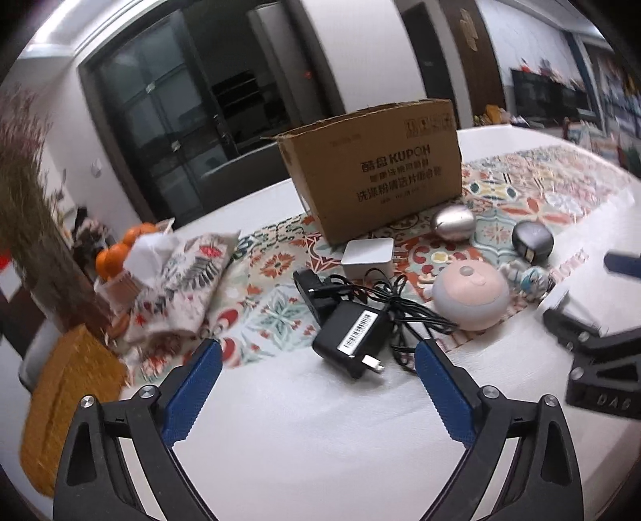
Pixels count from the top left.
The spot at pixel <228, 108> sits 1.85 m from the camera.
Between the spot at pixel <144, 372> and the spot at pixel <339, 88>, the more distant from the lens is the spot at pixel <339, 88>.
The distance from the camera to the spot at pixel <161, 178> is 1.37 m.
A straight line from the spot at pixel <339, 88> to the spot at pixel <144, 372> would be 1.56 m long.
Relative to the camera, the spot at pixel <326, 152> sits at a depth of 0.24 m.
